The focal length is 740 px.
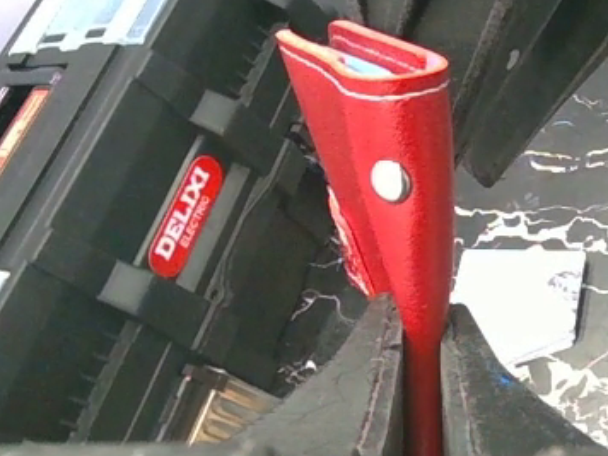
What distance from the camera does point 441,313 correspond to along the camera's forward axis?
11.8cm

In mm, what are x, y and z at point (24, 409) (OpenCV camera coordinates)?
(-138, 91, 400)

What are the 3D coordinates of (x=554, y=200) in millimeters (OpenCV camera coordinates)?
(171, -19, 485)

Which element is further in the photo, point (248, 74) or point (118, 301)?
point (248, 74)

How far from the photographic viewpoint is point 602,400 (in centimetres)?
40.1

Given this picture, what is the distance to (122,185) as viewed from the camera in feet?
1.433

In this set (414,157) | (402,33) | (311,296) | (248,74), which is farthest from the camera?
(311,296)

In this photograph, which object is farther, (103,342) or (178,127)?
(178,127)

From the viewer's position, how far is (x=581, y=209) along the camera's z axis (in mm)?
469

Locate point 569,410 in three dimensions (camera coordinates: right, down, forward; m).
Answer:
(0.154, 0.106, 0.409)

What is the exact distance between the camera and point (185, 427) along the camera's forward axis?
0.447 m

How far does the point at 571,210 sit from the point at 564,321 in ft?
0.273

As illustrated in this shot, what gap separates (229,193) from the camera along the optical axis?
18.84 inches

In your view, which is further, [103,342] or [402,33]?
[103,342]

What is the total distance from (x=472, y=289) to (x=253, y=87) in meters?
0.193

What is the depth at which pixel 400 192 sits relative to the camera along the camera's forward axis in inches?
4.29

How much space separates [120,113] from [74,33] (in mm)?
104

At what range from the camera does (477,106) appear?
149 mm

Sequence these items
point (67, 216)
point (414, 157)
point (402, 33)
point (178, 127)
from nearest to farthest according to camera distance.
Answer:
1. point (414, 157)
2. point (402, 33)
3. point (67, 216)
4. point (178, 127)

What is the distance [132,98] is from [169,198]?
0.200 ft

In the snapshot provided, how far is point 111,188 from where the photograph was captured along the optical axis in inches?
17.04

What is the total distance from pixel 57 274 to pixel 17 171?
0.079m

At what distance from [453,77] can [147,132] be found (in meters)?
0.324
